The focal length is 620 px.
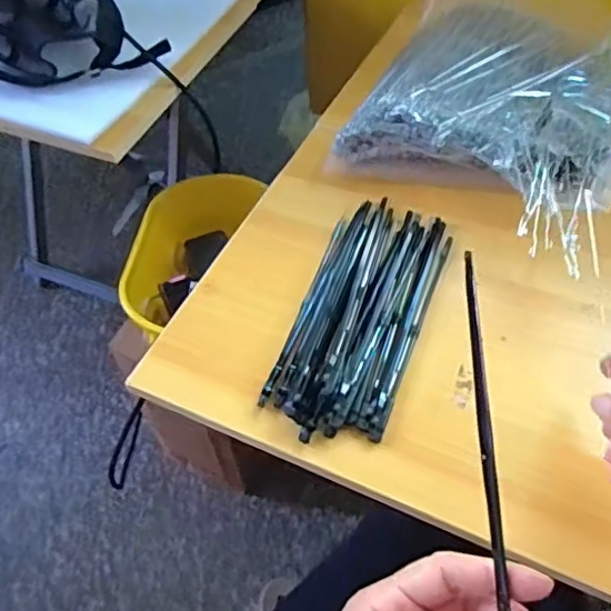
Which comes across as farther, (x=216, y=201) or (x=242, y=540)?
(x=242, y=540)

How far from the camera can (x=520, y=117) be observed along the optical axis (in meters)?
0.475

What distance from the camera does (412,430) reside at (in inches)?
14.88

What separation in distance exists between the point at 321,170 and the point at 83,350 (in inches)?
27.88

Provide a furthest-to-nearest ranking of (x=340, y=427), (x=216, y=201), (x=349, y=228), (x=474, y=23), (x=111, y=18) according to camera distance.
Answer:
(x=216, y=201) → (x=111, y=18) → (x=474, y=23) → (x=349, y=228) → (x=340, y=427)

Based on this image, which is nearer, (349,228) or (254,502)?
(349,228)

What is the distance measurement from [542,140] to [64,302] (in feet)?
2.982

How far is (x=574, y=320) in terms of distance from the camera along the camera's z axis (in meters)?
0.421

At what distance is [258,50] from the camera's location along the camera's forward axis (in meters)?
1.622

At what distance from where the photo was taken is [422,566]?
0.299 metres

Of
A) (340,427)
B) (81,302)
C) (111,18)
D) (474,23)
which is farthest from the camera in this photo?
(81,302)

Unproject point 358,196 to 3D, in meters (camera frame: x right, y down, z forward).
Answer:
(0.042, -0.088, 0.498)

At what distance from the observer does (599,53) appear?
0.524m

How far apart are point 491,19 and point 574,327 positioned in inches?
11.45

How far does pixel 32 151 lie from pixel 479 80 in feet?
2.719

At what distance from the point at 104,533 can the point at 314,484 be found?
1.000ft

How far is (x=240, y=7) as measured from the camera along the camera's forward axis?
712 mm

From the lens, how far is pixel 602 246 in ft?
1.487

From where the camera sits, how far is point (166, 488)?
0.915m

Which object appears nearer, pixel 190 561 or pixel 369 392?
pixel 369 392

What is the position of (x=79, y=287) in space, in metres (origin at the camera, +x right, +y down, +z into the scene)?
(-0.415, -0.035, 1.128)

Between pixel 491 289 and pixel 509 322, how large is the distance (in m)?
0.029

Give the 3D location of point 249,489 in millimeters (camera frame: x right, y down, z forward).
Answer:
(-82, 267, 909)
